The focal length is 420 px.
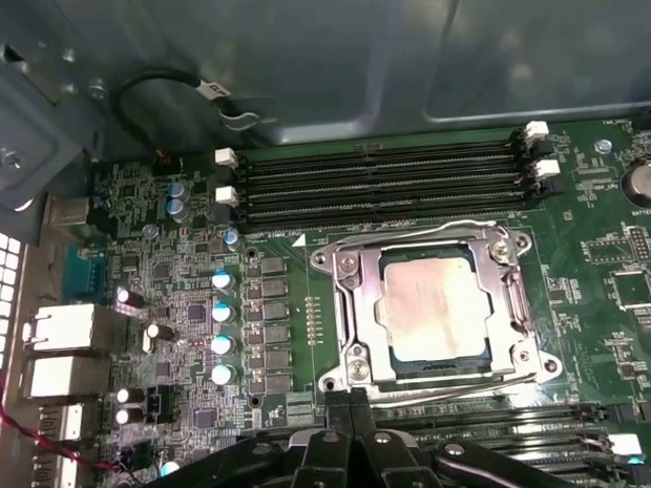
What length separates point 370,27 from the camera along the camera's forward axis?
153 mm

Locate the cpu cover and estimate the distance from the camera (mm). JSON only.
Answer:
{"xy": [355, 299], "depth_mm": 183}

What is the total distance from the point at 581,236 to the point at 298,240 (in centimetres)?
13.2

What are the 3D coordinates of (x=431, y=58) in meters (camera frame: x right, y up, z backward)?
(0.043, 0.075, -0.168)

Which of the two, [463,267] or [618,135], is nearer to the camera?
[463,267]

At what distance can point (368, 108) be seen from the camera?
0.20m

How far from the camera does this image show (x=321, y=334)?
7.22 inches

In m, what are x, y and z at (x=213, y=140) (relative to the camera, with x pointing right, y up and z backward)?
(-0.056, 0.052, -0.207)

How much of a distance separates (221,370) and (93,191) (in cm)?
11.2

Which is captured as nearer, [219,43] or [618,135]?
[219,43]

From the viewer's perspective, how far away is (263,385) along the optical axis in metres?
0.18

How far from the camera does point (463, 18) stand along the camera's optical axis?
0.15 metres

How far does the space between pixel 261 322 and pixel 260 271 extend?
2.4 centimetres

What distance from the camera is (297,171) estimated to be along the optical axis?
207 mm

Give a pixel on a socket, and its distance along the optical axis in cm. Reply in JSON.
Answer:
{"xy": [438, 305], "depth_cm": 17.8}

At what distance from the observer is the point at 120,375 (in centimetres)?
18.0

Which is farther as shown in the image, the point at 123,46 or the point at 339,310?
the point at 339,310

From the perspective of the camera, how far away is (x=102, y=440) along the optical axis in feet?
0.56

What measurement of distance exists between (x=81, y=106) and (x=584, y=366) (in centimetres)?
23.2
